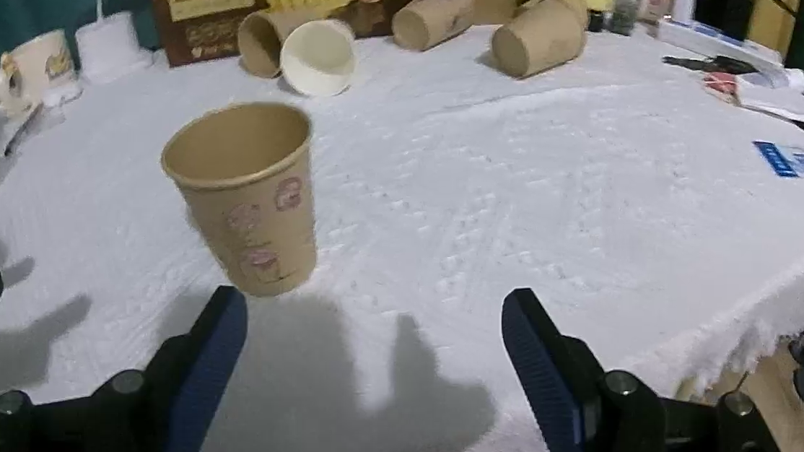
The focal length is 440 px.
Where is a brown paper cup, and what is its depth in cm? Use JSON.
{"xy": [234, 142], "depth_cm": 23.2}
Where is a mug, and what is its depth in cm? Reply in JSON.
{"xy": [38, 70], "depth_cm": 47.5}
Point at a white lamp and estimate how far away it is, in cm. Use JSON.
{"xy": [110, 50], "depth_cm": 53.4}
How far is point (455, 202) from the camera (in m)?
0.28
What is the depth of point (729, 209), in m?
0.24
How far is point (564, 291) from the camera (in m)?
0.21
